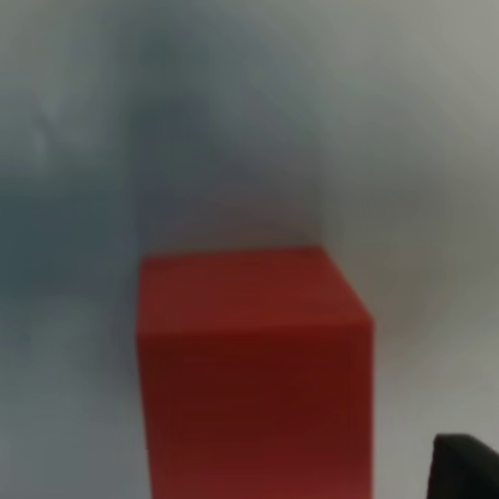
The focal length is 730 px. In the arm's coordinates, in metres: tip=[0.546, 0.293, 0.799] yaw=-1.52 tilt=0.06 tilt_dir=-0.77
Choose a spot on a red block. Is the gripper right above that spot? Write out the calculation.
Red block: pixel (251, 385)
Going straight down, the gripper lands at: (210, 446)
Gap right in the image ≈ 0.007 m
Gap up in the image ≈ 0.012 m
Image right, in the arm's axes = (cos(yaw), sin(yaw)) = (cos(-1.52), sin(-1.52)) = (0.051, -0.999)
Image up, in the arm's axes = (-sin(yaw), cos(yaw)) = (0.999, 0.051)
Move = gap right × image right + gap up × image up = 0.007 × (0.051, -0.999) + 0.012 × (0.999, 0.051) = (0.012, -0.006) m
Target = tip + move = (0.546, 0.293) + (0.012, -0.006) = (0.558, 0.287) m
Length of the move = √(0.012² + (-0.006)²) = 0.013 m
Lined up (within 0.02 m)? 0.013 < 0.02, so yes
